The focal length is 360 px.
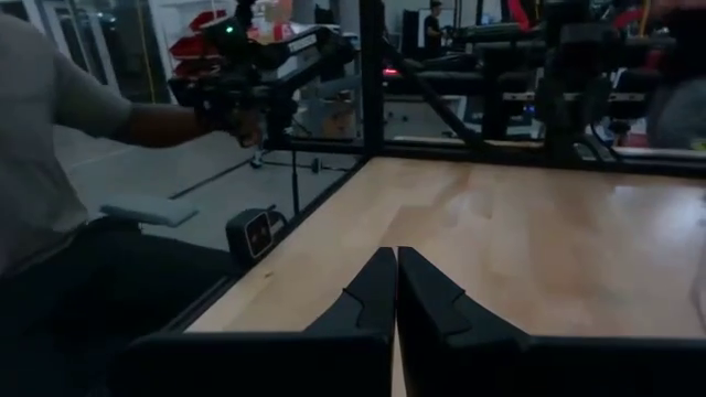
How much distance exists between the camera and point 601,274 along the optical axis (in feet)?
1.195

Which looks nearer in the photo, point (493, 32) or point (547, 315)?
point (547, 315)

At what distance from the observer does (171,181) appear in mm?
2770

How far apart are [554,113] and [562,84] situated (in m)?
0.039

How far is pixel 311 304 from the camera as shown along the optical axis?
0.337 m

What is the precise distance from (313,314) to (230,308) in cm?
8.2

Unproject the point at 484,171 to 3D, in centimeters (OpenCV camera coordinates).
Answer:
(23.8, -5.4, 65.5)

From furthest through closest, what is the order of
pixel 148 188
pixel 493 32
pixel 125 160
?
pixel 125 160 > pixel 148 188 > pixel 493 32

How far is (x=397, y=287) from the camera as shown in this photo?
8.1cm

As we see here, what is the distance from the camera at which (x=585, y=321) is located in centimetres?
30.5

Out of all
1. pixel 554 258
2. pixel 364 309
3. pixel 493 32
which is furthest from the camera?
pixel 493 32

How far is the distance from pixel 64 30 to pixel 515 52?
3567 millimetres

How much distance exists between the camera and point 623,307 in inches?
12.56

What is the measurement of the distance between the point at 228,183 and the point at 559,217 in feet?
8.631

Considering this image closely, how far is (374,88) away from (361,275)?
688mm

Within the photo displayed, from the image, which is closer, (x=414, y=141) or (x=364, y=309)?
(x=364, y=309)

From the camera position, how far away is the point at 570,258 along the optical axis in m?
0.393

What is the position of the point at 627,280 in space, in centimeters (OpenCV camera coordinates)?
(27.1, 8.0, 35.3)

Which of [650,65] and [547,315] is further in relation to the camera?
[650,65]

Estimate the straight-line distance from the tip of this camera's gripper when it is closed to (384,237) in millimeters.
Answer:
344

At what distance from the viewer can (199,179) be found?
2802mm

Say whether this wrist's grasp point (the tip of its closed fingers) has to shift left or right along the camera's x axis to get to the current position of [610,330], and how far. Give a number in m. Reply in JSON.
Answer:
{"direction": "right", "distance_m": 0.202}

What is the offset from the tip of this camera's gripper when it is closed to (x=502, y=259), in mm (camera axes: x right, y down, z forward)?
(153, 47, 286)

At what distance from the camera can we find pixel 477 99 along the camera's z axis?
1.088 meters

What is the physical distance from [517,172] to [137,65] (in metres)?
3.667

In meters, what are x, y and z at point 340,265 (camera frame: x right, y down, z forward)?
(-0.016, 0.071, 0.397)

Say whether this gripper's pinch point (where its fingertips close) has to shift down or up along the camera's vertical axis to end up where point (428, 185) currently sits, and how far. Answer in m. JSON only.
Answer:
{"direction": "up", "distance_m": 0.044}
